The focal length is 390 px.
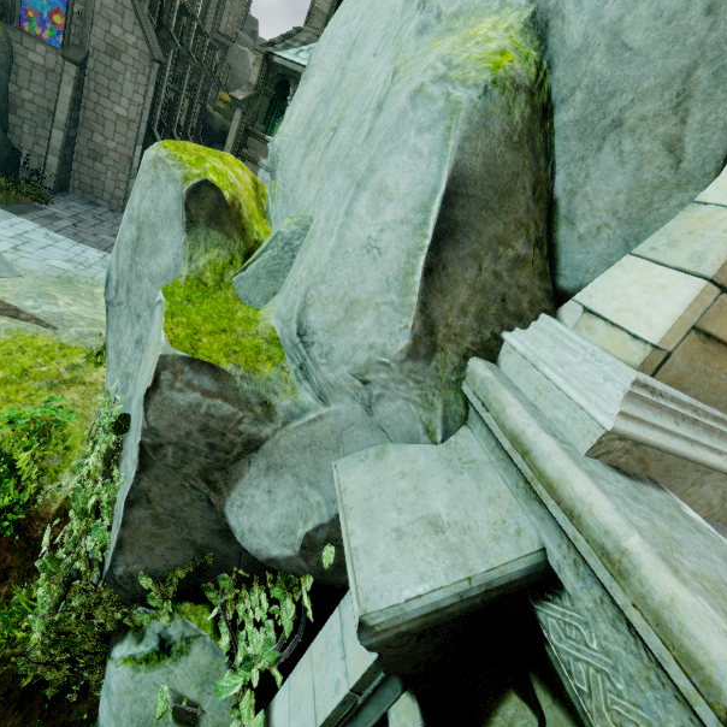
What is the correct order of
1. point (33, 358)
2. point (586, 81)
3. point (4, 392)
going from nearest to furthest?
point (586, 81)
point (4, 392)
point (33, 358)

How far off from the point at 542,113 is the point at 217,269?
248cm

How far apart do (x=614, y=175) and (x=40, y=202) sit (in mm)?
22487

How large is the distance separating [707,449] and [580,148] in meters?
1.67

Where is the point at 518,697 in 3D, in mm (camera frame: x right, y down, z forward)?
(660, 1426, 1643)

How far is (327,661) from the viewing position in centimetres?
242

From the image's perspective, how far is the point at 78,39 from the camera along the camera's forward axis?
17.3m

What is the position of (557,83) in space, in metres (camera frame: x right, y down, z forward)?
(1.08, -1.56, 2.15)

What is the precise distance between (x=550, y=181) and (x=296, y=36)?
16999 millimetres

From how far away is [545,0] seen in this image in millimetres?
2107

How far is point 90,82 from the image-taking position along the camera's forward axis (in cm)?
1802

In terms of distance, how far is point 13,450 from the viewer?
5690mm

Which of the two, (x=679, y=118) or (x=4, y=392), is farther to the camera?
(x=4, y=392)

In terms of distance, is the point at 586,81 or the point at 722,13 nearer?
the point at 722,13

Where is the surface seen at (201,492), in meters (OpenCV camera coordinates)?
(-1.22, 0.98, 2.90)

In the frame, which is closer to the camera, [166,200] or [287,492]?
[287,492]

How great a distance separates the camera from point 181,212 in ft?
10.1

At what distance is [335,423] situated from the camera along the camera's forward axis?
234 centimetres

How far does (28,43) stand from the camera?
16722mm

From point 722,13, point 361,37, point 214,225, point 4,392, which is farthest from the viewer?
point 4,392

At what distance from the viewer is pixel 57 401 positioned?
696 cm

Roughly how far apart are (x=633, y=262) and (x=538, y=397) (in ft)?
3.02

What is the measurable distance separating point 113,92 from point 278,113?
10585mm
